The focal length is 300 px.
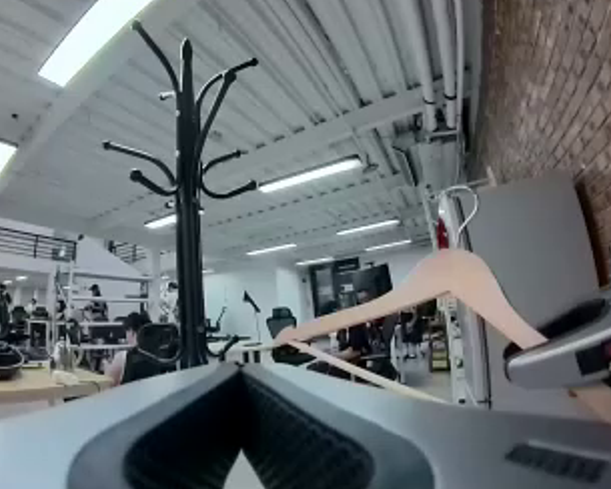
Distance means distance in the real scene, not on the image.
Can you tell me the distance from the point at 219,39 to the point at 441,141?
7.742ft

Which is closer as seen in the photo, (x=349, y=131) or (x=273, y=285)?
(x=349, y=131)

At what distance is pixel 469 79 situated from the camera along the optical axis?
7.594 ft

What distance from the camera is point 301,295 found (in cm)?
489.9

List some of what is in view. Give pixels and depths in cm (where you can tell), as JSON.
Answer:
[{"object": "hanger", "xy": [451, 277]}, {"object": "rack", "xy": [185, 217], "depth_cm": 55.2}]

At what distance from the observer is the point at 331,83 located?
7.845 feet

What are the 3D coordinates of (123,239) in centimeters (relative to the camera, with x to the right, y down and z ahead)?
(-271.9, -5.0, 400.2)

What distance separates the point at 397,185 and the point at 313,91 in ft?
7.494

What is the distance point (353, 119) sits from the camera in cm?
287.2

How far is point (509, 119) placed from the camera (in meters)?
1.809

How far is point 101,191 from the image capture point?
3.511 metres

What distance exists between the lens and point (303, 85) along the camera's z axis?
2.415 metres

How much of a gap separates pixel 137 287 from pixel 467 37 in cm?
487.0

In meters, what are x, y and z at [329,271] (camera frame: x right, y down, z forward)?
(0.388, 0.433, 4.901)

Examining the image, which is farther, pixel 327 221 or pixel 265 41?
pixel 327 221

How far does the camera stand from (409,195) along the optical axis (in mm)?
4542

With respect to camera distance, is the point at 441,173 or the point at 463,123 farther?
the point at 441,173

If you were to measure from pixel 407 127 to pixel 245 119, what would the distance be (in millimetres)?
1823
